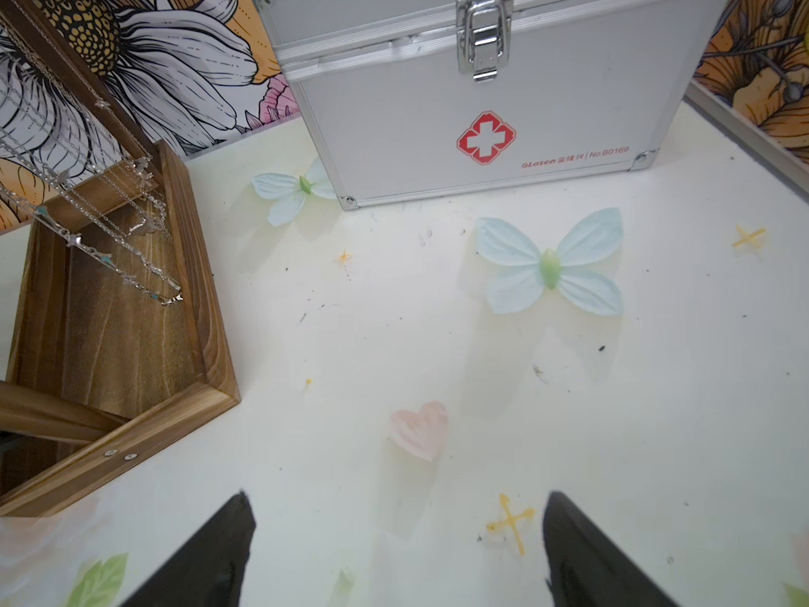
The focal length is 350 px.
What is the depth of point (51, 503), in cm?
23.7
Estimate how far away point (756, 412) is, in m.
0.188
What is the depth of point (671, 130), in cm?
28.5
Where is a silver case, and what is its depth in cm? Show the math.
Pixel: (420, 115)
Endpoints: (294, 94), (683, 94)
Apparent size = 683 − 294 = 389 px
Physical size ≈ 25.2 cm
Distance from the camera = focal length × physical size ÷ apparent size = 350 × 25.2 ÷ 389 = 22.7 cm
